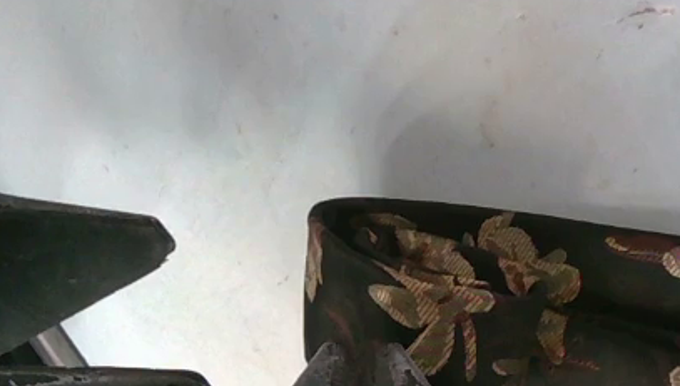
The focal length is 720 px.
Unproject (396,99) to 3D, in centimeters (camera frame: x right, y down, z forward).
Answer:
(1.5, -2.4, 19.2)

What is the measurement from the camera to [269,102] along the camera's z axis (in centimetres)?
21.8

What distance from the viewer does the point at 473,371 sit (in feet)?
0.481

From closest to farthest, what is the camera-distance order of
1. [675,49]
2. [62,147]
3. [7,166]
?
[675,49] < [62,147] < [7,166]

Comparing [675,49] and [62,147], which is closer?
[675,49]

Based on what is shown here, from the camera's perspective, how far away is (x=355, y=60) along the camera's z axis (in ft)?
0.648

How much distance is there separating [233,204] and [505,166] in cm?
9.5

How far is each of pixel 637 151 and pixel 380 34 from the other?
0.235 feet

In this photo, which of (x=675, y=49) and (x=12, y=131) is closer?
(x=675, y=49)

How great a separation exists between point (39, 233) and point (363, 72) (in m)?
0.096

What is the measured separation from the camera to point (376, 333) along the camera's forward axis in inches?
5.79

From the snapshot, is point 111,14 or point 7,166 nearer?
point 111,14

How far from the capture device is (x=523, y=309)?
155mm

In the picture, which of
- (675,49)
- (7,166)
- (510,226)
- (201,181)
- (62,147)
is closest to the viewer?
(675,49)

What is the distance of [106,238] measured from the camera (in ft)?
0.652

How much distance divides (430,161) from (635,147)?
0.171ft

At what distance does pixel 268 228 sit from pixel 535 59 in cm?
9.9

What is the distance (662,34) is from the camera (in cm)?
15.2

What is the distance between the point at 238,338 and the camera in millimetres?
248

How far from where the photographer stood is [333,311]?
0.522 ft

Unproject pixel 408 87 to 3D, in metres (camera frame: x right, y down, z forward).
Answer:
(0.018, -0.027, 0.190)

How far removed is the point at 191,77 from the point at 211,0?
0.083ft

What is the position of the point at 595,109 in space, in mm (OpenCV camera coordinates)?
(58, -19, 163)
